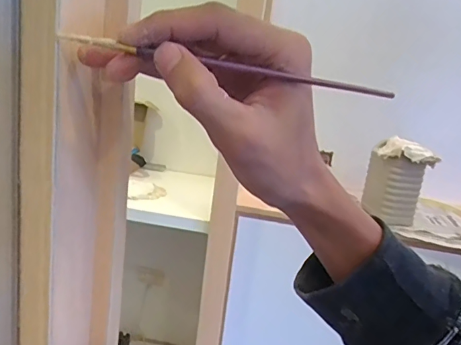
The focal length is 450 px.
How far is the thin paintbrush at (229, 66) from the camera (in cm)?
21.6
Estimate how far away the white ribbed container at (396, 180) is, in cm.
134.3
